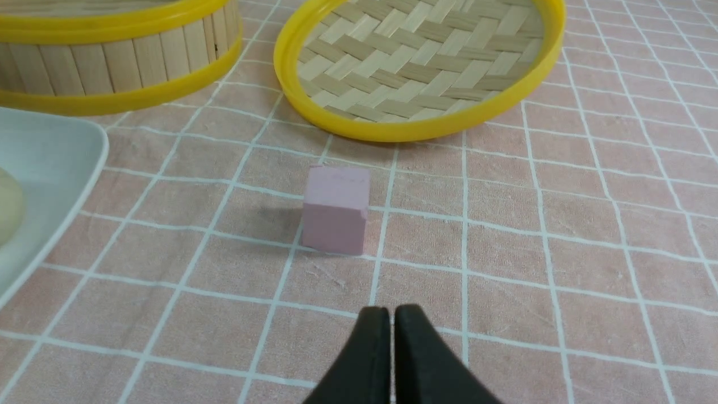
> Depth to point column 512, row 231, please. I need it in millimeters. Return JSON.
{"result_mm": 313}
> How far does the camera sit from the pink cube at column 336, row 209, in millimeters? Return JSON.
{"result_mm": 267}
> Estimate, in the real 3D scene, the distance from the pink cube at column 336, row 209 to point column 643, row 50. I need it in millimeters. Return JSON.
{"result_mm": 425}
